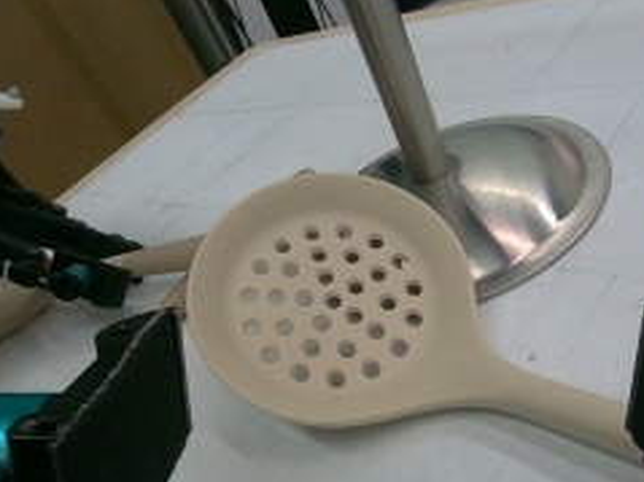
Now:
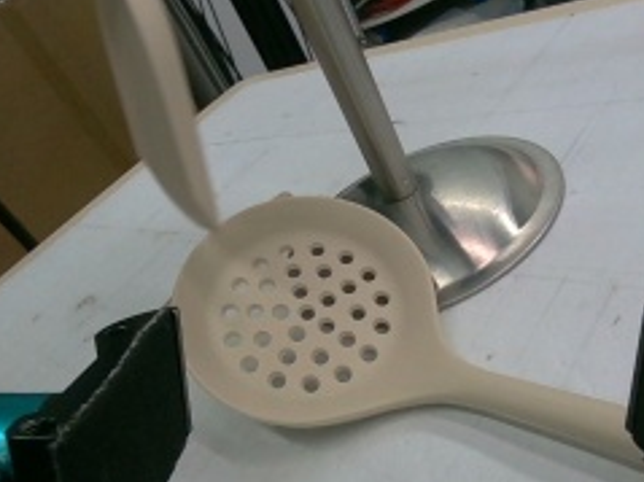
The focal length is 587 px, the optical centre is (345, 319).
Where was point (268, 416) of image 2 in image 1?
[289, 412]
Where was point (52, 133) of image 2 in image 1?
[55, 95]
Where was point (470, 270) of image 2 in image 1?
[504, 263]
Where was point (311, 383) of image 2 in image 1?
[337, 378]
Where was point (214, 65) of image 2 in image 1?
[223, 30]
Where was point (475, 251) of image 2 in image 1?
[511, 242]
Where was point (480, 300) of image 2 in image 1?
[522, 294]
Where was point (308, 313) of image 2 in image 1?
[334, 301]
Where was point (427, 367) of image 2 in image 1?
[464, 366]
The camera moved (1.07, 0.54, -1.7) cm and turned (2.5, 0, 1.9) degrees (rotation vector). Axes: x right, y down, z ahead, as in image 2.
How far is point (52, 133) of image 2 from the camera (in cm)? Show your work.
In image 1: (55, 95)
Lens distortion: small
Corrected for the turn = (55, 95) rotated by (-2.5, 0, -1.9) degrees = (53, 133)
Disparity in x = 53 - 52 = 1 px, too small to triangulate
Depth ≈ 180.5 cm
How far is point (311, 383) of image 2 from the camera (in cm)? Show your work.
In image 1: (337, 378)
Lens distortion: small
Corrected for the turn = (337, 378) rotated by (-2.5, 0, -1.9) degrees = (339, 404)
Disparity in x = 339 - 311 = 28 px
Pixels from centre = 339 - 345 = -6 px
Depth = (focal length * move right - pixels from centre * move ahead) / disparity = (587 * 1.07 - (-6) * (-1.7)) / 28 = (628.09 - 10.2) / 28 = 617.89 / 28 = 22.1 cm
